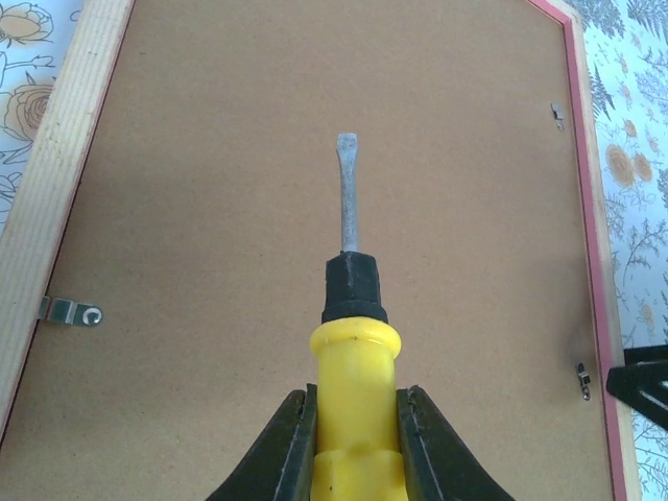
[request] Find the distance between the flat-blade screwdriver located at (354, 376) and the camera. Roughly is fine. Write numbers in words.
[reply] Eighty-three millimetres
[request] Need the closer of pixel (356, 25) and pixel (209, 142) to the camera.
[reply] Pixel (209, 142)
[request] Would pixel (237, 354) be more than 400 millimetres from the camera in this shot?
[reply] No
[request] What's the as-the-crow-flies distance from pixel (494, 387) to the flat-blade screwdriver located at (354, 376)? Roughly is fine. Write numbers in words.
[reply] One hundred ninety-one millimetres
